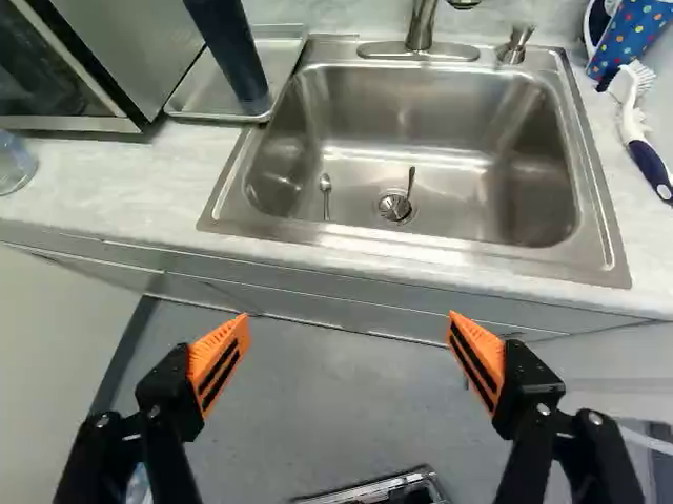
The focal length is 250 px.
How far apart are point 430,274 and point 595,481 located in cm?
28.2

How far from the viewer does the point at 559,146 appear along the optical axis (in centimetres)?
43.9

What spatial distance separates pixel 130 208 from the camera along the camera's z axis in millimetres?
439

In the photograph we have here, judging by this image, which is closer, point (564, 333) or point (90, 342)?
point (564, 333)

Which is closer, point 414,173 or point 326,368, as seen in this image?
point 414,173

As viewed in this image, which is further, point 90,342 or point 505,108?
point 90,342

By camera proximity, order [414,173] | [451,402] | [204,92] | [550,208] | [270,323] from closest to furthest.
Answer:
[550,208], [204,92], [414,173], [451,402], [270,323]

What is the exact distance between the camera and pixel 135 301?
126.5 centimetres

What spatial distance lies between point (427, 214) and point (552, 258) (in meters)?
0.33

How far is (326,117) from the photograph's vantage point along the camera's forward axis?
65.9cm

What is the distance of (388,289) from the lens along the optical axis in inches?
16.13

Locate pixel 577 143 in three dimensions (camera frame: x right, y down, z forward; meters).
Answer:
(0.402, -0.206, 0.424)

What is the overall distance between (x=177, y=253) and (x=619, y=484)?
51.2 cm

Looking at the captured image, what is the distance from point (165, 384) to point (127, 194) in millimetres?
497

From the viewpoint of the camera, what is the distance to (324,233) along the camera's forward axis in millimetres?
390

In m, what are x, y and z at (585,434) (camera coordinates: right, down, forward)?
(0.094, 0.068, 0.095)

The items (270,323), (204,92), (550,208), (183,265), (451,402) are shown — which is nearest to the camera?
(550,208)

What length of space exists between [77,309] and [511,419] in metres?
1.48

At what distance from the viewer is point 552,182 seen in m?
0.44

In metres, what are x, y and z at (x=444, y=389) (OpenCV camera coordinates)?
(0.422, 0.544, 1.072)

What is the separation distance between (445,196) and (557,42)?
0.40 meters

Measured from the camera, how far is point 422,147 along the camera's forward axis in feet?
2.24

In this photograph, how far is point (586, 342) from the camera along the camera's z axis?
19.30 inches
